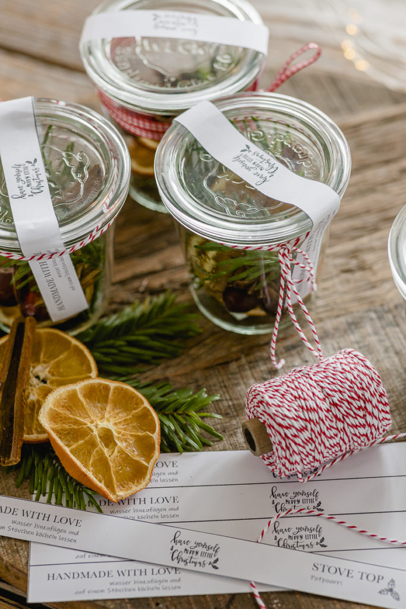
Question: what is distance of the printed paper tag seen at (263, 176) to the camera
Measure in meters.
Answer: ~0.481 m

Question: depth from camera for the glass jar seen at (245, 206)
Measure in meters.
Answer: ~0.476 m

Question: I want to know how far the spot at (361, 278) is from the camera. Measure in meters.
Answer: ~0.558 m

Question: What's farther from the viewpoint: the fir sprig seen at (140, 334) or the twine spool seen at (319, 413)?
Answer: the fir sprig

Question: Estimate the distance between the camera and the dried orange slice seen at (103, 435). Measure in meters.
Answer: ~0.469 m

